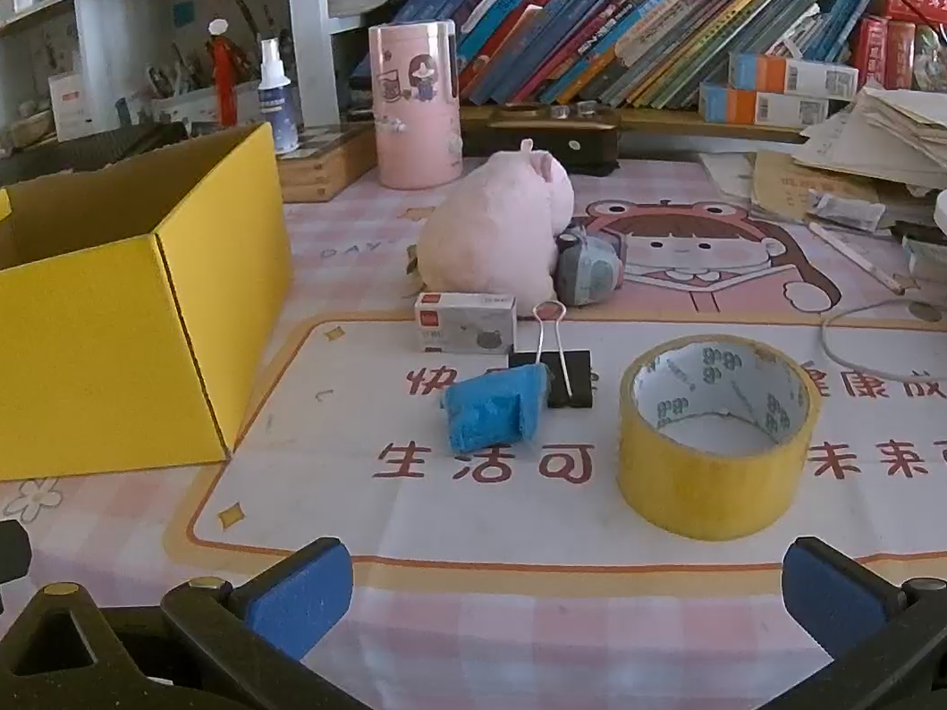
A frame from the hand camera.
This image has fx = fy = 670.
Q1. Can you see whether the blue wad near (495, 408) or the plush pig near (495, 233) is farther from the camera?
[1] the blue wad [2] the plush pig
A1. 2

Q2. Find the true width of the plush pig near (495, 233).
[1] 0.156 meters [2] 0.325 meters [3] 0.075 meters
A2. 3

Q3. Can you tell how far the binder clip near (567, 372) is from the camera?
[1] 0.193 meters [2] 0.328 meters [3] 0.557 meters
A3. 2

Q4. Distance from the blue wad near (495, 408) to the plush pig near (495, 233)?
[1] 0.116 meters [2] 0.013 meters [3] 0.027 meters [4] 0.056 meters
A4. 1

